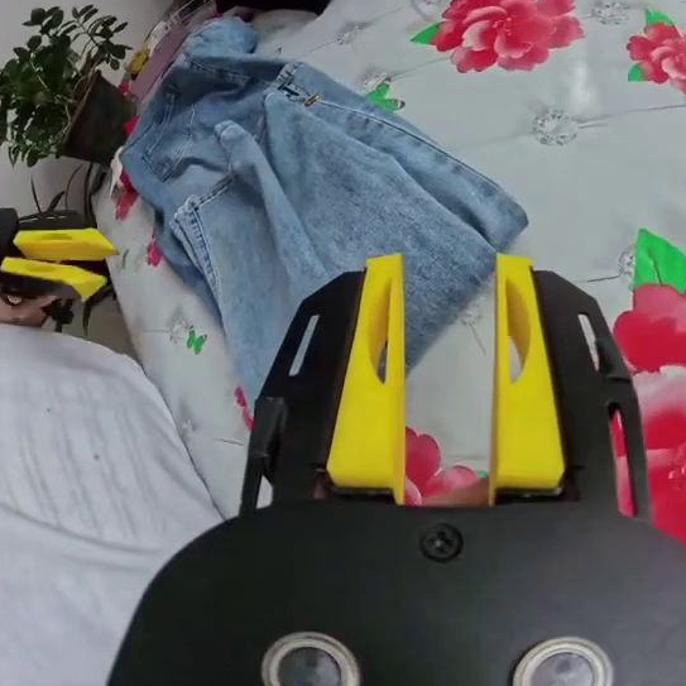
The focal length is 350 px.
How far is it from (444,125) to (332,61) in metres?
0.201

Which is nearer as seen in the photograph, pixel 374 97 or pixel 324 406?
pixel 324 406

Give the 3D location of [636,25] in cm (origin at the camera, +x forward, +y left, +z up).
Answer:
(13.6, -22.1, 24.4)

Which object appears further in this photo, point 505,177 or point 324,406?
point 505,177

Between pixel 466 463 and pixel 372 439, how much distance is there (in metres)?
0.173

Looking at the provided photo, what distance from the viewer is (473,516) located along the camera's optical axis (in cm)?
5.1

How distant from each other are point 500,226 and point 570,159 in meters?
0.071

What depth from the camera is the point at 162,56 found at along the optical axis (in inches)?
28.24

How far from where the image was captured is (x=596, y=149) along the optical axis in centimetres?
16.8

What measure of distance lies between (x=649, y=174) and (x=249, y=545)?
26.1cm

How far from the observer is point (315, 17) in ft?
1.205

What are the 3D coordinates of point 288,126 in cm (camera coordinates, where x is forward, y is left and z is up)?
(30.3, 6.1, 20.2)

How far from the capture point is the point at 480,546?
47 mm

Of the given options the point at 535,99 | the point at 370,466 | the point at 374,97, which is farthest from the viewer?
the point at 374,97

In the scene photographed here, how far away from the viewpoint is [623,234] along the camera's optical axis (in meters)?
0.160

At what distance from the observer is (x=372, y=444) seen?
71mm

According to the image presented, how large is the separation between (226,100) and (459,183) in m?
0.365

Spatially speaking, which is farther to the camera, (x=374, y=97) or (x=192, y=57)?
(x=192, y=57)

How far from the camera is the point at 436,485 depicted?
229 mm

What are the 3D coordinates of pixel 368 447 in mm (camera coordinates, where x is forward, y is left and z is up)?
(71, -4, -21)

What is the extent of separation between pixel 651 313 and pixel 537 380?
0.508 ft

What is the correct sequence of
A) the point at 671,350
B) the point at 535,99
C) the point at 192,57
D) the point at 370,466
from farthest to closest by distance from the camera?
1. the point at 192,57
2. the point at 535,99
3. the point at 671,350
4. the point at 370,466

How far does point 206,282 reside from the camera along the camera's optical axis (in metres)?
0.390
